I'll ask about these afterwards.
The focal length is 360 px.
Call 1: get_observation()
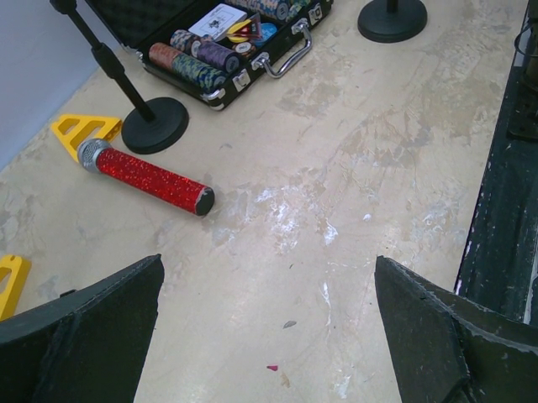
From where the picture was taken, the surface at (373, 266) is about 38.4cm away.
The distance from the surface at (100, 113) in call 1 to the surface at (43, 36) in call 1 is 17.5cm.
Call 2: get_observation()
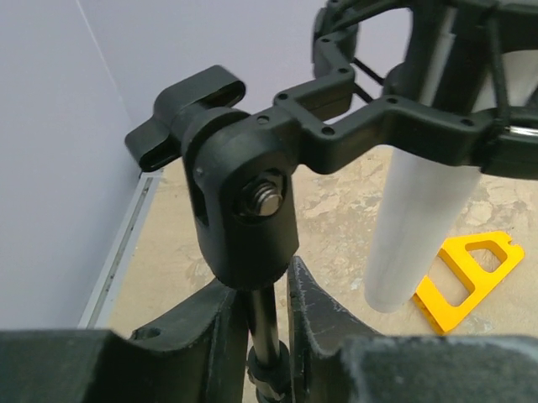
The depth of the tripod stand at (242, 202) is 7.9cm.
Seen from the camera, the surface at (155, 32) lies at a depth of 44.6cm.
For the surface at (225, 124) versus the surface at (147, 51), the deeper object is the surface at (147, 51).
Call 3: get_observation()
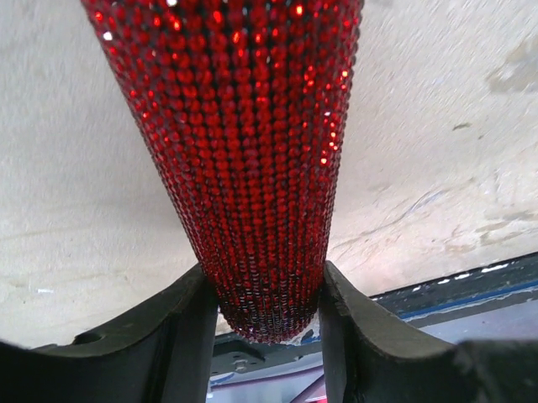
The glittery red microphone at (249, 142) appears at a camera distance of 6.5cm.
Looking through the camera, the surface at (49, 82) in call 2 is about 37.8cm away.
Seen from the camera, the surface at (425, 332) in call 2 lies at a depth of 31.9cm.
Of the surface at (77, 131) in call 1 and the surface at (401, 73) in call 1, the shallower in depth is the surface at (401, 73) in call 1.
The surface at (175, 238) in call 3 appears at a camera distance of 16.5cm.
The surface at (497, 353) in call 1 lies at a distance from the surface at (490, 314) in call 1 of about 2.8cm.
